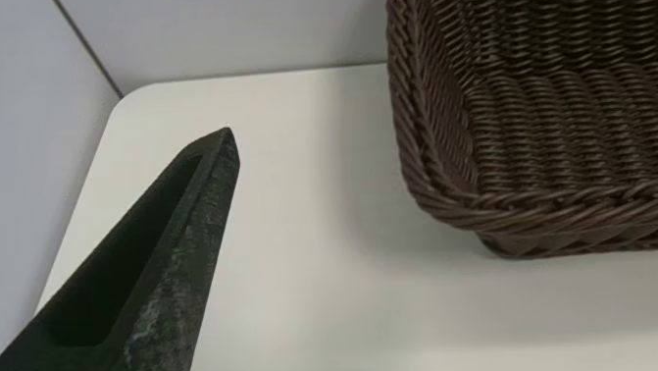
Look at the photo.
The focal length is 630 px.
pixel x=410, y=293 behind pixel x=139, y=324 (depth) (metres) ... 0.260
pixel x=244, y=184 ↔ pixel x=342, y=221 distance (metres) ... 0.073
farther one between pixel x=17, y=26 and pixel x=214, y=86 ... pixel x=214, y=86
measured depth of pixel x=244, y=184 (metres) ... 0.412
